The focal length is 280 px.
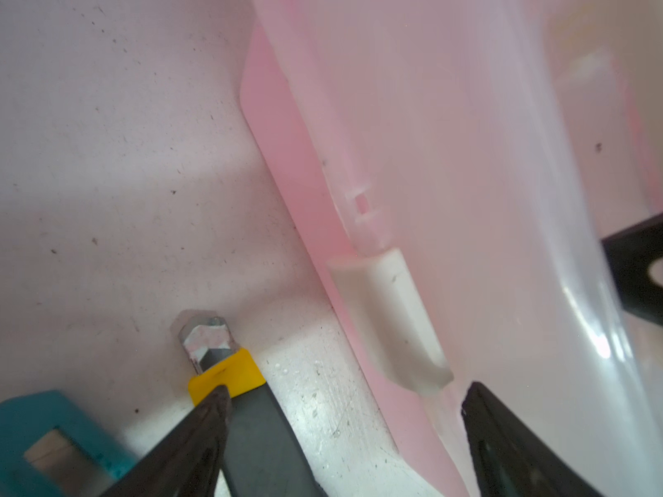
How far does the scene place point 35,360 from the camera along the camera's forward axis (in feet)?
0.364

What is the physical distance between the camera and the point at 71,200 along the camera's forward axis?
12.0 cm

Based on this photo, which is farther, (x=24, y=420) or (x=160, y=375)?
(x=160, y=375)

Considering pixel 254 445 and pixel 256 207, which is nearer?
pixel 254 445

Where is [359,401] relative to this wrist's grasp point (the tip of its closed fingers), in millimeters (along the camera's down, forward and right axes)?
(39, 78, 13)

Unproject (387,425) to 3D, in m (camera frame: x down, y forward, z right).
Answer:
(0.107, 0.180, 0.037)

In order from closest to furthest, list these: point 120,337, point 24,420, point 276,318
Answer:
point 24,420, point 120,337, point 276,318

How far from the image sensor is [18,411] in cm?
10.1

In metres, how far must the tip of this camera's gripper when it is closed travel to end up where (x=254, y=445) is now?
0.064

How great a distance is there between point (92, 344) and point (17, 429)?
2.9 cm

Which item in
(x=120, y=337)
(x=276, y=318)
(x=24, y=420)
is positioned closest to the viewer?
(x=24, y=420)

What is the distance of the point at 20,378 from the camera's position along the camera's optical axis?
0.357ft

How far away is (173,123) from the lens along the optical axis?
141mm

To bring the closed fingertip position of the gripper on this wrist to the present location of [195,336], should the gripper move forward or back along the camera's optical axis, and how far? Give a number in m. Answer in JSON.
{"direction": "forward", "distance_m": 0.035}

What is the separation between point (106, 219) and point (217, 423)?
0.310 ft

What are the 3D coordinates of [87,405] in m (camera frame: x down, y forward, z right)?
(0.058, 0.116, -0.096)

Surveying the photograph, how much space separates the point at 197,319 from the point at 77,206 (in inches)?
2.56

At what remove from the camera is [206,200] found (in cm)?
14.4

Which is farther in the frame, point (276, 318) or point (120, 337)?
point (276, 318)

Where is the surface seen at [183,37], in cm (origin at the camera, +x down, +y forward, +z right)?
(-10.3, 14.8, -7.7)

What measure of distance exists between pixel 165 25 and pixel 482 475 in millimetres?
220

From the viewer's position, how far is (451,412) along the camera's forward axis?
0.102 meters

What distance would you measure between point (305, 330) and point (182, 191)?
0.094 metres

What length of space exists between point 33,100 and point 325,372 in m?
0.177

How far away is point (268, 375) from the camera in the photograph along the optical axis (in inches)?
5.90

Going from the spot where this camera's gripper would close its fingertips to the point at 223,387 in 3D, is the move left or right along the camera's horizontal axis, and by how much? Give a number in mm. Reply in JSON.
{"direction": "left", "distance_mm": 41}

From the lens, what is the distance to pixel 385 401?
0.168m
